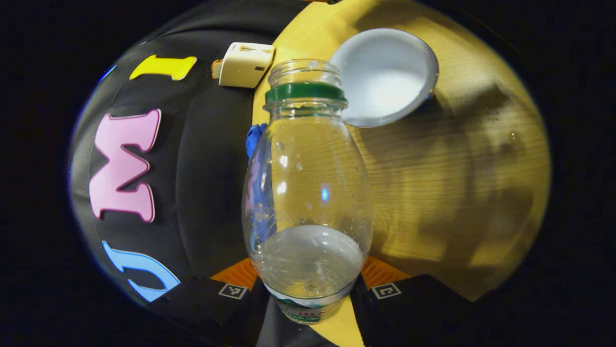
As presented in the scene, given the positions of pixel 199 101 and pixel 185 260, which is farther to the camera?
pixel 199 101

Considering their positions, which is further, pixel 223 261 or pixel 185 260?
pixel 223 261

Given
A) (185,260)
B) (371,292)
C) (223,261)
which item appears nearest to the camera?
(371,292)

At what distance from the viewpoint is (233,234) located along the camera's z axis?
0.42 meters

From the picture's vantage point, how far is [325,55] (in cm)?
19.5

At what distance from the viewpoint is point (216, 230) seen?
1.280 feet

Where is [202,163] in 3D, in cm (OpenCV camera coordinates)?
(-31.0, -3.5, 39.8)

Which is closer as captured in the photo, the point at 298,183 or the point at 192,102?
the point at 298,183

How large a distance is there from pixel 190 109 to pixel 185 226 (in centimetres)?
41.6

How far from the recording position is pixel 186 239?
1.057ft

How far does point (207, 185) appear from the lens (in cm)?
40.0

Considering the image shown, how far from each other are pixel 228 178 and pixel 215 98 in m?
0.33

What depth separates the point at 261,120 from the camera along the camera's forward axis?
0.44 m

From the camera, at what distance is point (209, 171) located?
409mm

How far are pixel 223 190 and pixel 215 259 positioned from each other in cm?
25.1

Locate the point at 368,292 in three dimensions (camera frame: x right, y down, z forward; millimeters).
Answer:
(32, 69, 57)

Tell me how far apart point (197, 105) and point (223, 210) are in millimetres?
404

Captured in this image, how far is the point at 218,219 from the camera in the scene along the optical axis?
0.40 m

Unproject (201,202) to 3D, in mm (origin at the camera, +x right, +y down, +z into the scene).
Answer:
(-302, 93, 379)

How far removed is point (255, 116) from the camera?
502 mm

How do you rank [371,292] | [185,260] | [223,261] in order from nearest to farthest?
[371,292], [185,260], [223,261]

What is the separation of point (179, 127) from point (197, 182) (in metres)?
0.21

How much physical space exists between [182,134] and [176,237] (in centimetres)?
34.4
